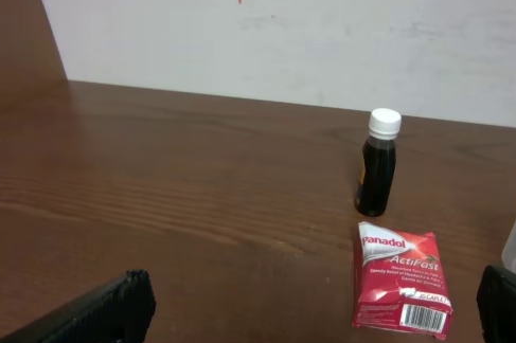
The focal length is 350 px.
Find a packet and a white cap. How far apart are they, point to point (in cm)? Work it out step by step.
Packet: pixel (403, 295), depth ~ 24.9 cm
White cap: pixel (386, 119), depth ~ 31.9 cm
Difference across the image ~ 13.8 cm
Depth difference = 31.9 - 24.9 = 7.0 cm
Straight-line distance = sqrt(difference across the image**2 + depth difference**2) = sqrt(13.8**2 + 7.0**2) = 15.5 cm
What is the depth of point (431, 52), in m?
0.524
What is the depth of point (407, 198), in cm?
40.1
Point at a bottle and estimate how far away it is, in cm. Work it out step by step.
Position in the image: (372, 194)
Opposite edges: (363, 160), (394, 165)
Apparent size = sqrt((394 - 363)**2 + (165 - 160)**2) = 31 px
Real size ~ 3.1 cm
Depth = focal length * real size / apparent size = 350 * 3.1 / 31 = 35.0 cm
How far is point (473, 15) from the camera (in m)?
0.488
